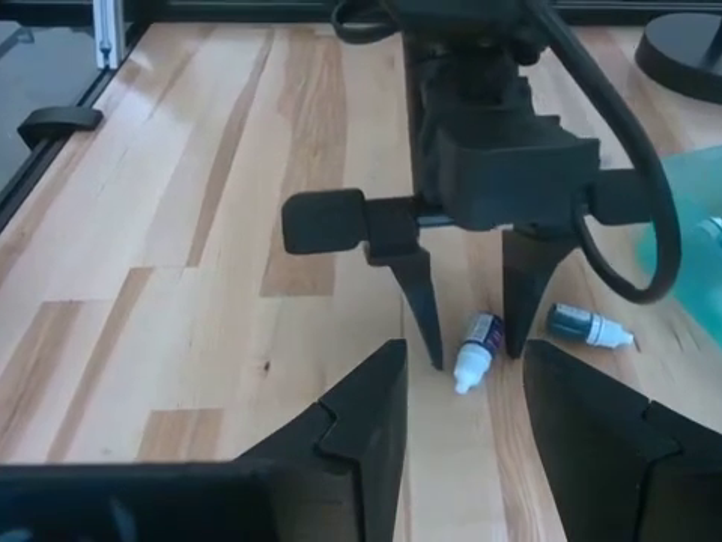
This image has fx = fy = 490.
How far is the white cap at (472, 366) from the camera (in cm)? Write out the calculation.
Actual size ≈ 2.6 cm
Opposite edges: (465, 392), (478, 345)
Size in the image = √((478 − 465)² + (392 − 345)²) = 49 px
Distance = focal length × actual size / size in the image = 490 × 2.6 / 49 = 26.0 cm
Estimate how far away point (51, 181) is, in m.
0.370
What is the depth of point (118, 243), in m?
0.330
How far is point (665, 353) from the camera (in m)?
0.287
